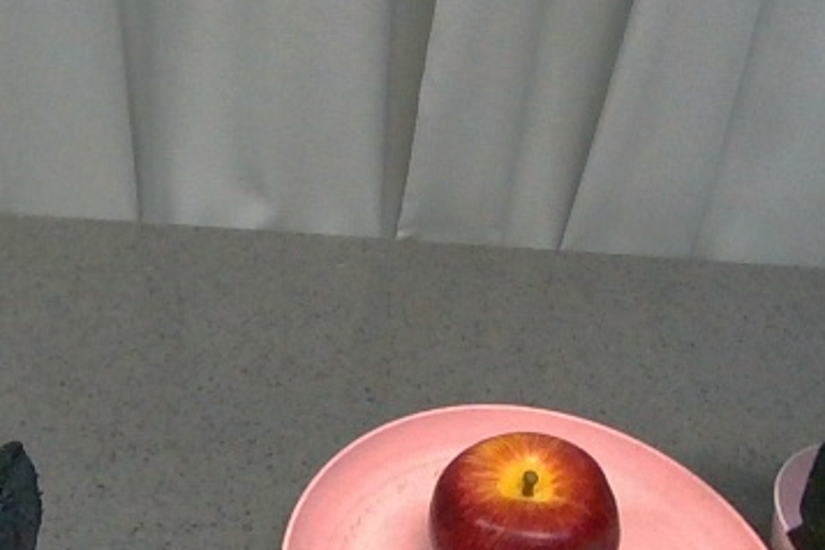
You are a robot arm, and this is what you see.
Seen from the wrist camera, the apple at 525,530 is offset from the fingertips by 70 mm right.
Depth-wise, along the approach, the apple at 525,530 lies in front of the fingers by 196 mm.
